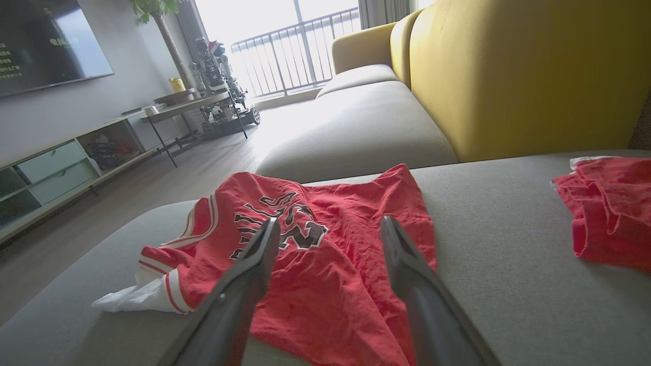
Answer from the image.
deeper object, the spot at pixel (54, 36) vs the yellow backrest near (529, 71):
The spot at pixel (54, 36)
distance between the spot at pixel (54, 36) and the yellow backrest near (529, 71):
116.5 inches
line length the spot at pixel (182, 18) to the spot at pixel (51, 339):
148.9 inches
